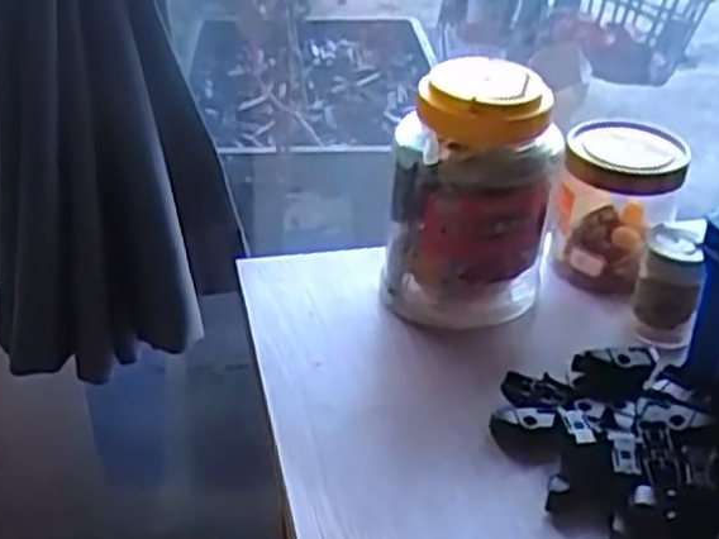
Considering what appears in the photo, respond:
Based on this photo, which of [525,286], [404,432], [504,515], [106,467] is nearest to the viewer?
[504,515]

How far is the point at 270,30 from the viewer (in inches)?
41.71

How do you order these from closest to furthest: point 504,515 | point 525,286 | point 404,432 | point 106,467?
point 504,515
point 404,432
point 525,286
point 106,467

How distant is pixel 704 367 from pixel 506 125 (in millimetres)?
191

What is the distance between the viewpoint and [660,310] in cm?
63.9

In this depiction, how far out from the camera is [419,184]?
61.4 cm

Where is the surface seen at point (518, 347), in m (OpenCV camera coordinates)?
(0.112, 0.055, 0.659)

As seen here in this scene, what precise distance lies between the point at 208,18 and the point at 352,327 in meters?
0.876

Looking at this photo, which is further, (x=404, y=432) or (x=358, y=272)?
(x=358, y=272)

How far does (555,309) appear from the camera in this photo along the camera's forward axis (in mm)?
691

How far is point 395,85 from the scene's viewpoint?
1500 millimetres

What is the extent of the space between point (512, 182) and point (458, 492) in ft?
0.657

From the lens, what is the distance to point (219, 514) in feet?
4.600

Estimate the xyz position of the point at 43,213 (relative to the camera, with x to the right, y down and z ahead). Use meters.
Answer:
(-0.237, -0.042, 0.696)

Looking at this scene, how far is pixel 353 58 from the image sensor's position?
1.753 meters

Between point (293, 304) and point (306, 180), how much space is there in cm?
56.4

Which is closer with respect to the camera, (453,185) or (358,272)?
(453,185)

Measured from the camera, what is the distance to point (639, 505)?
492mm

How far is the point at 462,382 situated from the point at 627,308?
15.4cm

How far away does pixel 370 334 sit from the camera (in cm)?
66.0

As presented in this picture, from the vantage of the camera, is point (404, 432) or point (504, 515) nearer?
point (504, 515)

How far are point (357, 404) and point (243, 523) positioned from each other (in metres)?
0.869

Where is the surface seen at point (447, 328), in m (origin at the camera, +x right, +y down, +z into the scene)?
(0.062, 0.042, 0.663)
